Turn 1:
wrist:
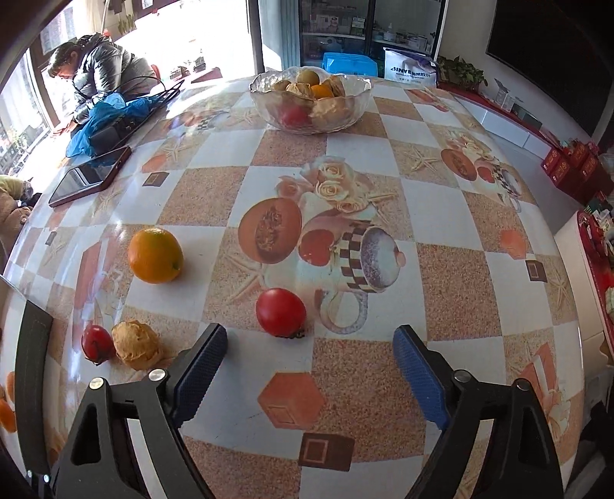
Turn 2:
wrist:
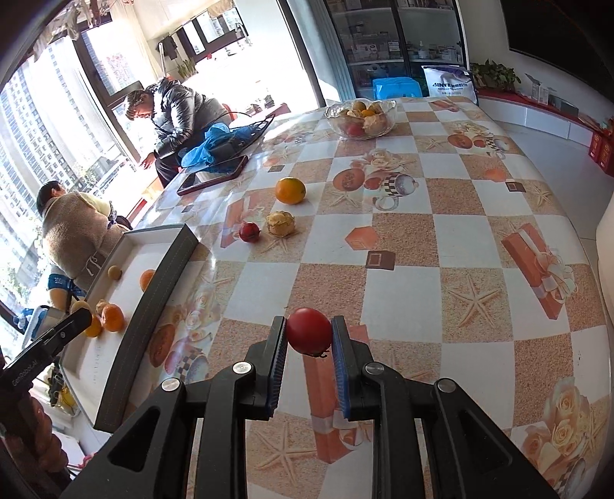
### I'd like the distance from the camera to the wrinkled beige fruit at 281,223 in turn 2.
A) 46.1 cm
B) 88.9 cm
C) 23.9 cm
C) 23.9 cm

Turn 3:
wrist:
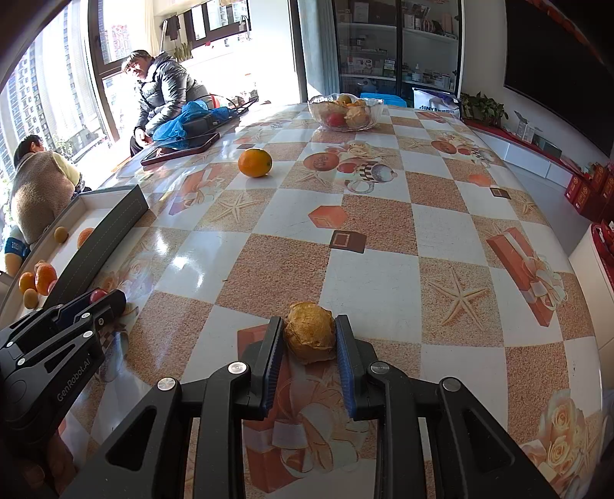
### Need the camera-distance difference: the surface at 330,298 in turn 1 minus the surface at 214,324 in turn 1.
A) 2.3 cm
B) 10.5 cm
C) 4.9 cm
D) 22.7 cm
A) 2.3 cm

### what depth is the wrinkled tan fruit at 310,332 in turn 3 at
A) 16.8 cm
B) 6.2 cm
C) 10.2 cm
C) 10.2 cm

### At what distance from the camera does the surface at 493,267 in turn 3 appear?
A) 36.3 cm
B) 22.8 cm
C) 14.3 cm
C) 14.3 cm

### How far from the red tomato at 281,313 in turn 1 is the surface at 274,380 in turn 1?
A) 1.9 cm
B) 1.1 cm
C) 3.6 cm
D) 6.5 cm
C) 3.6 cm

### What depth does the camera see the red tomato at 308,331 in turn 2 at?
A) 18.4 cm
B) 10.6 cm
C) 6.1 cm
B) 10.6 cm

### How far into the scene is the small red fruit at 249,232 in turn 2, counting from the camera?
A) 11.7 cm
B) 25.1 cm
B) 25.1 cm

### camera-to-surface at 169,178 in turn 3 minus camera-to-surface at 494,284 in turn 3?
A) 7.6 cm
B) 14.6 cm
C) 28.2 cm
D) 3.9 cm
B) 14.6 cm

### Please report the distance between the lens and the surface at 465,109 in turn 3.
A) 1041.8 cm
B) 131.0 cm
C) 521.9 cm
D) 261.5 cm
B) 131.0 cm

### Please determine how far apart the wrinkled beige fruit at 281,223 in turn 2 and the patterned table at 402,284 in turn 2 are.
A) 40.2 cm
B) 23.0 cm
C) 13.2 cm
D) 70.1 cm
C) 13.2 cm

